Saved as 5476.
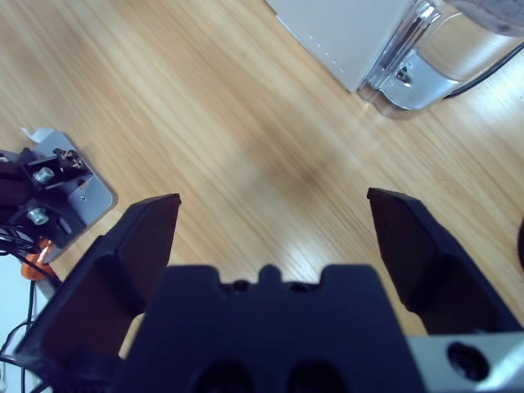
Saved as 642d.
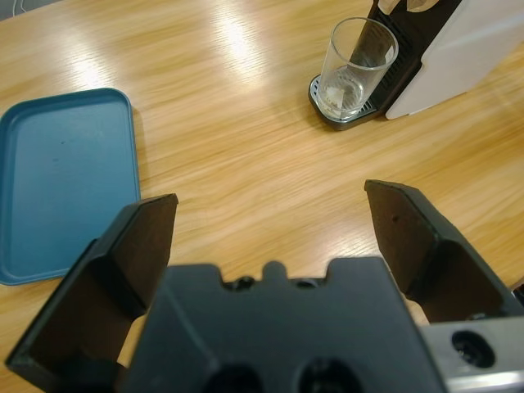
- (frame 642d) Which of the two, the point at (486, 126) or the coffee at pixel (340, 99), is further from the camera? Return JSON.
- {"value": "point at (486, 126)"}
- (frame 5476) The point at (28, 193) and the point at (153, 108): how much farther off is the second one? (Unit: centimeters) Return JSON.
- {"value_cm": 5.0}
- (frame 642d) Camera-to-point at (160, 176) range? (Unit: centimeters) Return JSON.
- {"value_cm": 30.7}
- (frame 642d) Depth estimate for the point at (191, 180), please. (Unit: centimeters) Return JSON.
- {"value_cm": 30.9}
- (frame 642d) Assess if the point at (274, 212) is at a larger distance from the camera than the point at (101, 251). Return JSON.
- {"value": true}
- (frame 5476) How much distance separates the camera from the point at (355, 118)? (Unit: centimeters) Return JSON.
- {"value_cm": 26.8}
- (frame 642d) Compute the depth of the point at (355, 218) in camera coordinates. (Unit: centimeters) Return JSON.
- {"value_cm": 31.1}
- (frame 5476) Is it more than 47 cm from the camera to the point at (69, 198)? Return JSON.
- {"value": false}
